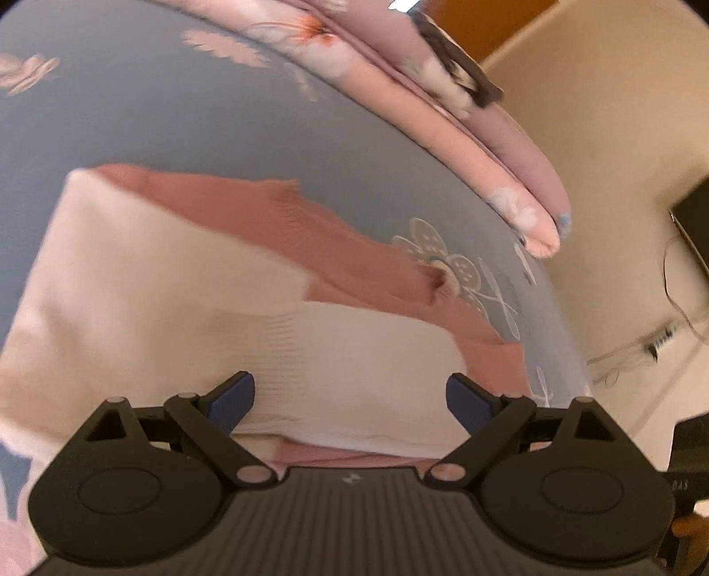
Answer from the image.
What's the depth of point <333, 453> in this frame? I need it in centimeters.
19.3 centimeters
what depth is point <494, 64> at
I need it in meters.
2.181 meters
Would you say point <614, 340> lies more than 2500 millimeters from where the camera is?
no
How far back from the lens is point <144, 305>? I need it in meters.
0.161 meters
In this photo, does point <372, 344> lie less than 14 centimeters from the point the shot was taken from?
no
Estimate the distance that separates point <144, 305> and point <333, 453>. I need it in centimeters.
14.5 centimeters
